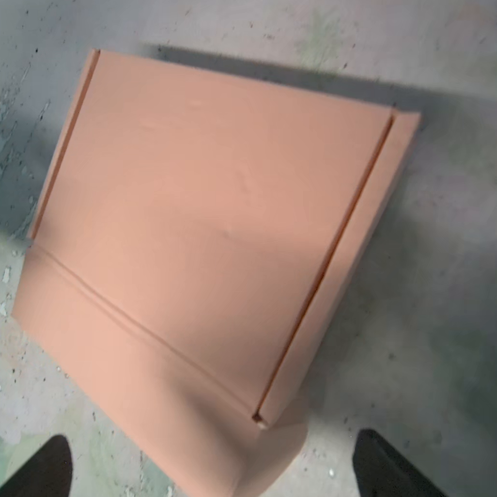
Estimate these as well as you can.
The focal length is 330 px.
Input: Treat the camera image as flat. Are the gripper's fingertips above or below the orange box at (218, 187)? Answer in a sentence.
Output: The gripper's fingertips appear below the orange box at (218, 187) in the camera image.
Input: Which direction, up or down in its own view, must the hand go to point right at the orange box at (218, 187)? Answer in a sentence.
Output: To face the orange box head-on, the arm should shift in its camera frame up.
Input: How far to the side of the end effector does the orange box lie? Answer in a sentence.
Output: For the fingers to line up with the orange box, the hand should shift 5 millimeters to the right.
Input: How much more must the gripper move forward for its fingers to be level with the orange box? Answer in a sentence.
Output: The axial distance from the jaws to the orange box is 59 millimeters.
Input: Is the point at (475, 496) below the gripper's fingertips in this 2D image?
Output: Yes.
